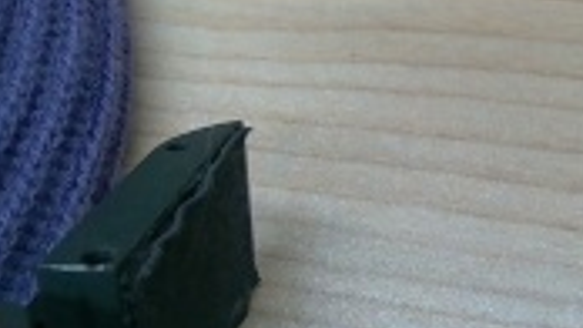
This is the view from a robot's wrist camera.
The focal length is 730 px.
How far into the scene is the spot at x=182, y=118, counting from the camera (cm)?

12.4 centimetres

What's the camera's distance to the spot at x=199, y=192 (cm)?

7.8 centimetres

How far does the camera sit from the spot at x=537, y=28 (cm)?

11.9 centimetres

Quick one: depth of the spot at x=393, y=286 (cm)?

10.5 centimetres

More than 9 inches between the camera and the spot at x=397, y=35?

no

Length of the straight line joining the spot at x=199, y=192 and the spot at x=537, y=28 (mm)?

71 millimetres

